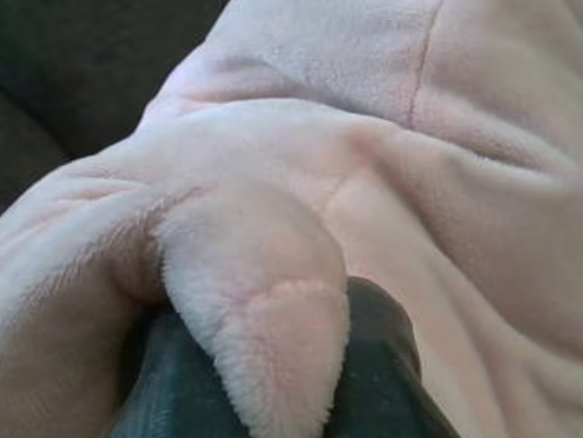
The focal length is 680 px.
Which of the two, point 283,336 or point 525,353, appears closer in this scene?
point 283,336

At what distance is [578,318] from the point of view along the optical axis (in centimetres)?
13.1

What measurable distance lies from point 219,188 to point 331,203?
0.04 m

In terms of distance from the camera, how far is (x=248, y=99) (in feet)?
0.48

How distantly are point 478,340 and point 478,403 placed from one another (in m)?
0.01

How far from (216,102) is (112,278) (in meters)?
0.09

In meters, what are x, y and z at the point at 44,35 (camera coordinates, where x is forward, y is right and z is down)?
(0.540, -0.199, -0.147)

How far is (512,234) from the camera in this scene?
0.13 m

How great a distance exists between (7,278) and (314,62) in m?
0.08

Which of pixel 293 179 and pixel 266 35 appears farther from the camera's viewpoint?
pixel 266 35

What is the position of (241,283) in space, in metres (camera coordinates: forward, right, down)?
(0.064, -0.005, 0.006)

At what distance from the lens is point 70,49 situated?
21.48 inches

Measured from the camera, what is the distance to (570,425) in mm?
129

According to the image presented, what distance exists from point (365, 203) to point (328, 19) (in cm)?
4.7

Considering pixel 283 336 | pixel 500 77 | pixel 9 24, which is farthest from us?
pixel 9 24

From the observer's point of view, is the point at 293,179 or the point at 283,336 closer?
the point at 283,336

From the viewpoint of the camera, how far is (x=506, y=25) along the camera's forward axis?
0.14 meters

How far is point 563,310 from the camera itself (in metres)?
0.13

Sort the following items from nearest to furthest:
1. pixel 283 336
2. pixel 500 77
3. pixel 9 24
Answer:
1. pixel 283 336
2. pixel 500 77
3. pixel 9 24

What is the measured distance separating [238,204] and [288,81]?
0.08 m

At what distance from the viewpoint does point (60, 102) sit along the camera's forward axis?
560mm

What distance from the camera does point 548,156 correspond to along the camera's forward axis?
0.14 metres

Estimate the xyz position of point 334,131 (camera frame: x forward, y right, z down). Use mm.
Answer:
(127, 8, -16)
